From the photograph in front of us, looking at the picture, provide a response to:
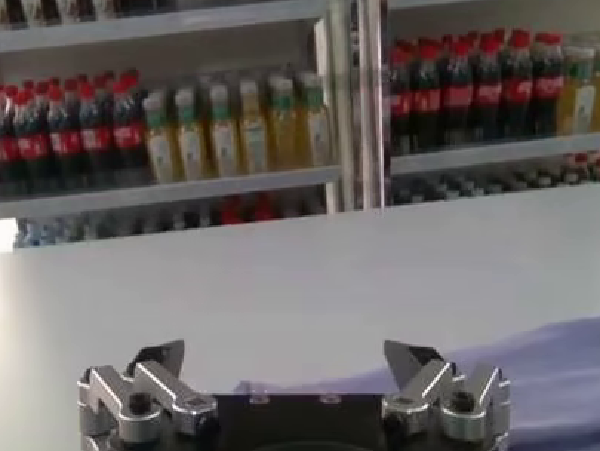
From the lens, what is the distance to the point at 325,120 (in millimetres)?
1111

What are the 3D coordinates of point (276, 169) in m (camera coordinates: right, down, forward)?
(-0.059, -0.130, 1.139)

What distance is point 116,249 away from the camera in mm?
556

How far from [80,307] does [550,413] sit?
376 mm

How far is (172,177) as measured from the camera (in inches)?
43.41

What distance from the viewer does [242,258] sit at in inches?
20.20

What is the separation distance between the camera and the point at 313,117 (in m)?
1.108

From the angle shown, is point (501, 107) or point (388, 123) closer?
point (388, 123)

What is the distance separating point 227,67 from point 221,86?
296 mm

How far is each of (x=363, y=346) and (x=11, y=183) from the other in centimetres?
101.3

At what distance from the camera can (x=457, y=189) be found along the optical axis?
1.363 metres

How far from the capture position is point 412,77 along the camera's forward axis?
1.134 m

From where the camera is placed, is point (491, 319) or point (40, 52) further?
point (40, 52)

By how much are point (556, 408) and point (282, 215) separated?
1.047 metres

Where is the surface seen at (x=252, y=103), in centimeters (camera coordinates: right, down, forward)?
(-10.9, -27.4, 108.7)

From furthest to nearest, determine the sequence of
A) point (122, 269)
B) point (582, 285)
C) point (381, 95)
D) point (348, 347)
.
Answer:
point (381, 95) > point (122, 269) > point (582, 285) > point (348, 347)

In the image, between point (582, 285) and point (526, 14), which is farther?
point (526, 14)

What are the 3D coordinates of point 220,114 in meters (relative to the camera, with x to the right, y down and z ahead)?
(-0.182, -0.247, 1.083)

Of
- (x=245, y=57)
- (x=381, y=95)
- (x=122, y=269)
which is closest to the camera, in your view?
(x=122, y=269)

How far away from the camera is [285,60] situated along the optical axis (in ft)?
4.580

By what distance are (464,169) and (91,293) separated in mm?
1217

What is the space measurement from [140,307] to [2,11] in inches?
34.92

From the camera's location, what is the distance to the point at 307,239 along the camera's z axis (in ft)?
1.803
